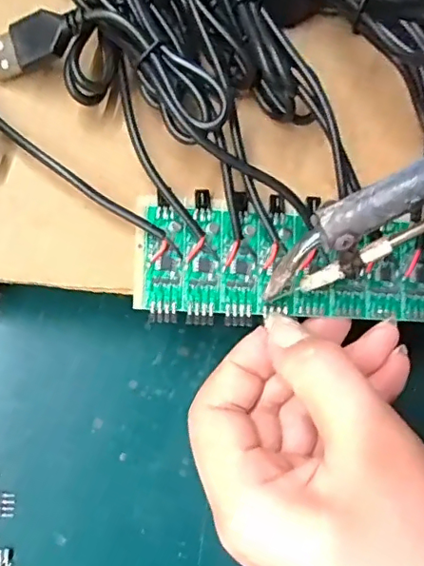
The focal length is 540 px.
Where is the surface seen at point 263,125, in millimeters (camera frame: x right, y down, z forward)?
(19, -58, 216)

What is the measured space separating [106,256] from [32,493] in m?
0.097

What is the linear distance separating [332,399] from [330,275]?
0.152ft

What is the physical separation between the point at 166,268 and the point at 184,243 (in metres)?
0.011

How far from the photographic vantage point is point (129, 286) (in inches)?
7.48

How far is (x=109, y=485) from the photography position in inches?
7.95

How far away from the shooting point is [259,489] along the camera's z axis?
0.154 m

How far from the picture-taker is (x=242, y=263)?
0.197m

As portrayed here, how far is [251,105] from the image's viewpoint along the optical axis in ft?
0.709

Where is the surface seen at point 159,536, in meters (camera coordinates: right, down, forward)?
(-0.021, 0.101, 0.198)

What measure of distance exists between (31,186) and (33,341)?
6.0cm

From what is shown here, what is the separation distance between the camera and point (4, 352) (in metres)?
0.209

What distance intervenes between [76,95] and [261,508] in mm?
149

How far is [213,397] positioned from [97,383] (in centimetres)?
5.5

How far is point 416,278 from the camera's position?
206mm

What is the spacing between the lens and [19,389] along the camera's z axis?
0.675 ft

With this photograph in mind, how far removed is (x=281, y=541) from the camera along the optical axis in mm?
148

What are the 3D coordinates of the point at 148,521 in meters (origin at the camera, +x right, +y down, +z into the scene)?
(-0.025, 0.095, 0.200)

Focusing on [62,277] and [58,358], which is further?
[58,358]
